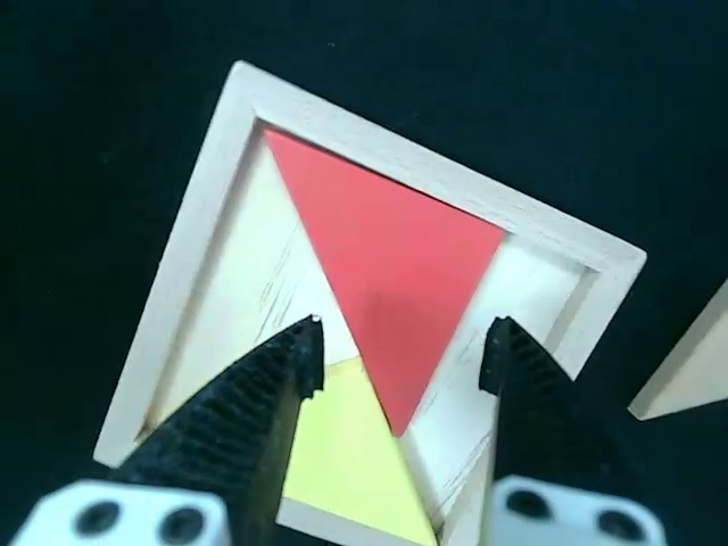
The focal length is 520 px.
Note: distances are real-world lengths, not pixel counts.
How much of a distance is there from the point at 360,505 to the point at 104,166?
0.130m

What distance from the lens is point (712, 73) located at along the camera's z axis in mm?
141

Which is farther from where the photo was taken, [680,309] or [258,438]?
[680,309]

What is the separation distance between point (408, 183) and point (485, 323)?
48 mm

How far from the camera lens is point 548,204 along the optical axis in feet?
0.487

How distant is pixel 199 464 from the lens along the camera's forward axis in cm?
8.3

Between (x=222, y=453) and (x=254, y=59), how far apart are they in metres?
0.099

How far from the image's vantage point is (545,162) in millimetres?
145

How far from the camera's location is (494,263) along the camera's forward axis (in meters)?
0.151

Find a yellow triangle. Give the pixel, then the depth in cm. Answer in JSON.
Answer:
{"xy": [342, 456], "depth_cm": 16.5}

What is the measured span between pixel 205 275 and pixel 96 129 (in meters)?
0.049

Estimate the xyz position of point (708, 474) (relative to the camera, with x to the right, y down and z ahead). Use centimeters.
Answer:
(11.8, 7.1, 17.4)

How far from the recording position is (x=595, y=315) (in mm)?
157

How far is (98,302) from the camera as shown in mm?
152

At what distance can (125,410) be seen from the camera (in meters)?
0.157

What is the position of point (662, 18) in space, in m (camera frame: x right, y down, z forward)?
(0.081, -0.065, 0.136)

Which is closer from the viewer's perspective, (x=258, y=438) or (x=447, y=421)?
(x=258, y=438)

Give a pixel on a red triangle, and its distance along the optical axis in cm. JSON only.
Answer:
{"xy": [387, 256], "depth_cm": 14.9}
